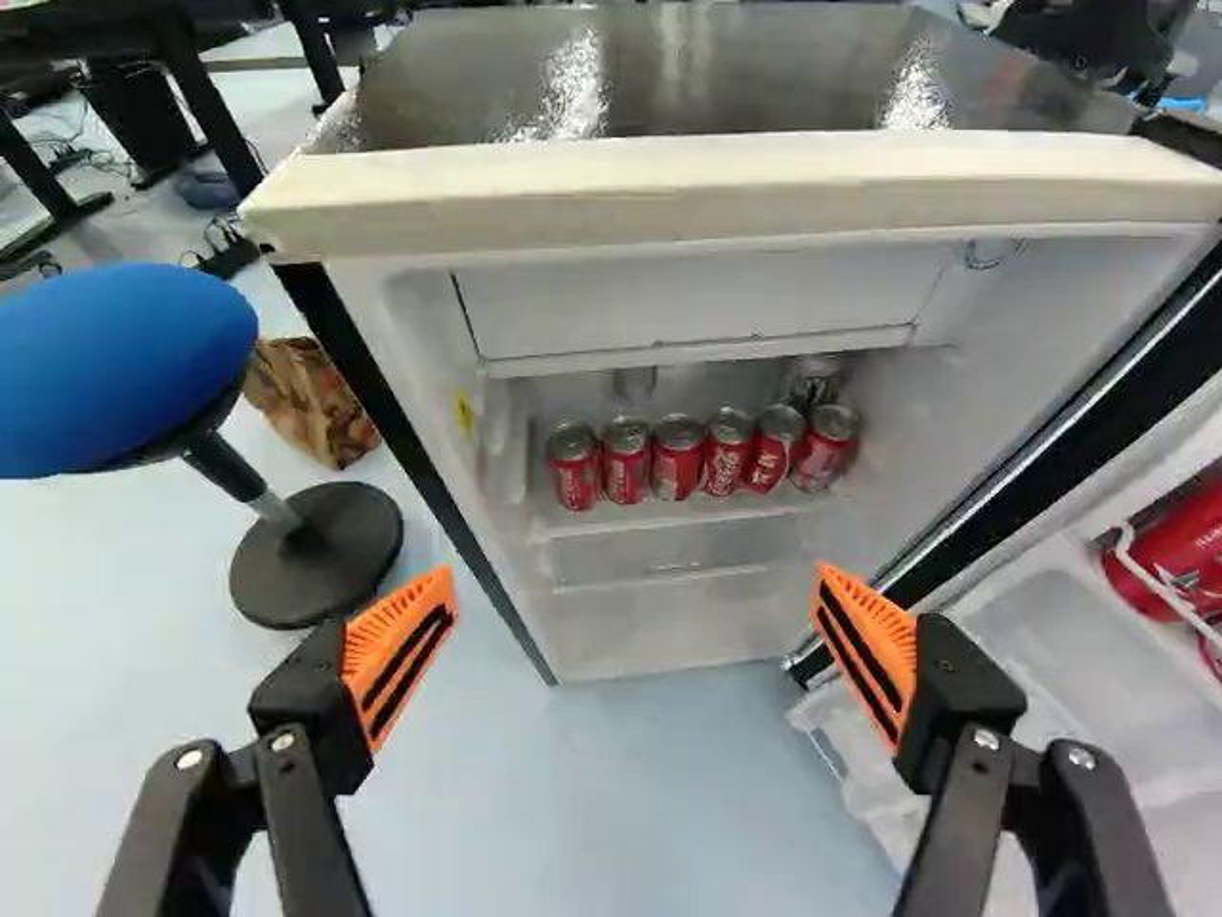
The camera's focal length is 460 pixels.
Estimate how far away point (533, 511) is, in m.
0.551
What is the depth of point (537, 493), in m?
0.570
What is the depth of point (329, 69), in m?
1.671
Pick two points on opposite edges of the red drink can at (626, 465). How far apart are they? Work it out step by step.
True size ≈ 10.3 cm
Edges: (626, 417), (626, 503)
Size in pixels = 503 − 417 = 86 px
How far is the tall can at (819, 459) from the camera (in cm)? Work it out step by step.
True size ≈ 10.6 cm
Edges: (806, 489), (843, 405)
Size in pixels = √((843 − 806)² + (489 − 405)²) = 92 px
Distance = focal length × true size ÷ size in pixels = 460 × 10.6 ÷ 92 = 53.0 cm
